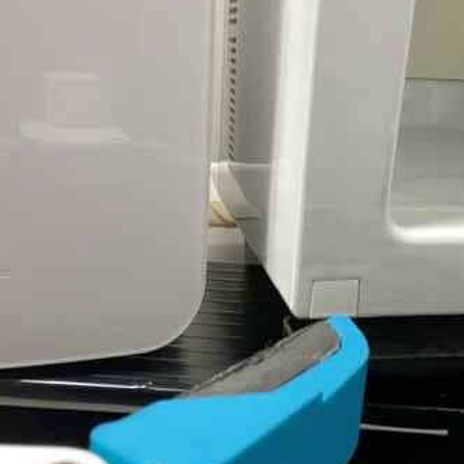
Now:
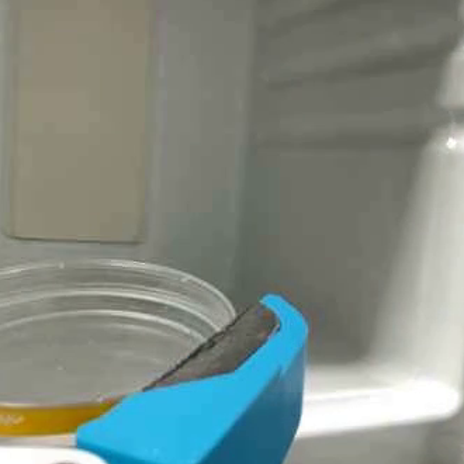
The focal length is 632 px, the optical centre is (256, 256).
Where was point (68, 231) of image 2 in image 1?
[419, 67]
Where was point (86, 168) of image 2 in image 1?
[442, 1]
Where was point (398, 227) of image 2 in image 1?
out of view
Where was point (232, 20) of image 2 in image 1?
out of view
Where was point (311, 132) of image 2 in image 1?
out of view
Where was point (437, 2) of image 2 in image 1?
out of view
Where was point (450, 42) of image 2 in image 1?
out of view
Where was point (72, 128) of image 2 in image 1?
out of view
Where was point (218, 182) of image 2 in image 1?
out of view
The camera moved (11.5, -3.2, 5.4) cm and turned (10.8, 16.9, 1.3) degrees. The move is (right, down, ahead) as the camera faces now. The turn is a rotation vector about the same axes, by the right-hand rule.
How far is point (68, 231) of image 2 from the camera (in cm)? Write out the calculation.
Match in image 1: (419, 67)
Lens distortion: small
Corrected for the turn = (419, 67) rotated by (-10.8, -16.9, -1.3) degrees = (223, 194)
Disparity in x = 223 - 68 = 155 px
Pixels from centre = 223 - 256 = -33 px
Depth = (focal length · move right - pixels from centre · move ahead) / disparity = (632 · 11.5 - (-33) · 5.4) / 155 = (7268 - (-178.2)) / 155 = 7446.2 / 155 = 48.0 cm
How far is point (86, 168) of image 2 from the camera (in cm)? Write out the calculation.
Match in image 1: (442, 1)
Lens distortion: small
Corrected for the turn = (442, 1) rotated by (-10.8, -16.9, -1.3) degrees = (241, 137)
Disparity in x = 241 - 86 = 155 px
Pixels from centre = 241 - 256 = -15 px
Depth = (focal length · move right - pixels from centre · move ahead) / disparity = (632 · 11.5 - (-15) · 5.4) / 155 = (7268 - (-81)) / 155 = 7349 / 155 = 47.4 cm
